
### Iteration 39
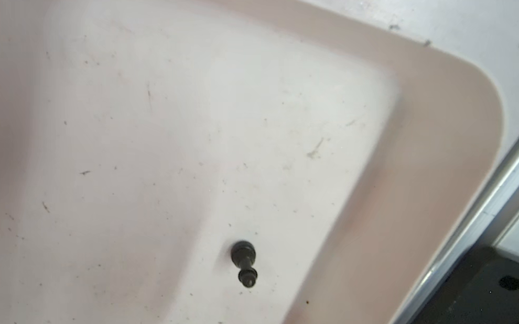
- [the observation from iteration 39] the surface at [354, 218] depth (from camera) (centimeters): 16.8

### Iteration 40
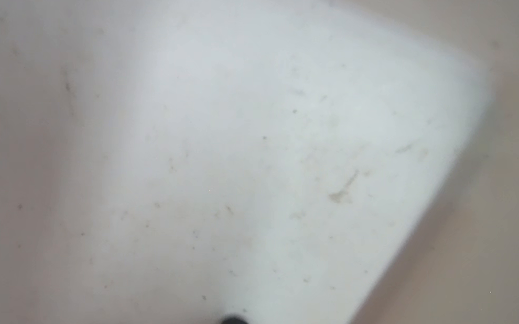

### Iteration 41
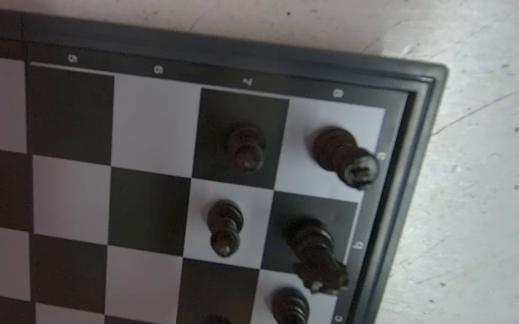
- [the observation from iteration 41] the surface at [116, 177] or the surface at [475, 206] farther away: surface at [475, 206]
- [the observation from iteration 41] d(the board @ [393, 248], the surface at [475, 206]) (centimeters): 4.3
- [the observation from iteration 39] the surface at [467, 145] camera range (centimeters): 13.0
